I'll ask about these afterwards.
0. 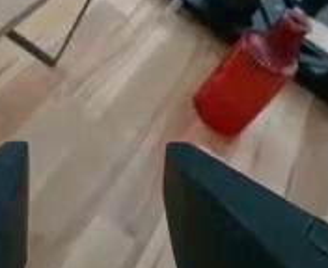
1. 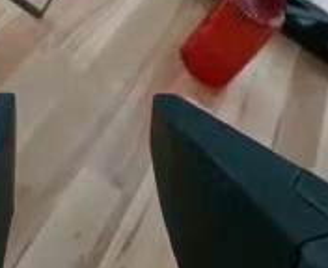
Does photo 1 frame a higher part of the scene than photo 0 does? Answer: no
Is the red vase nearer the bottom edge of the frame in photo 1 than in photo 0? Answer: no
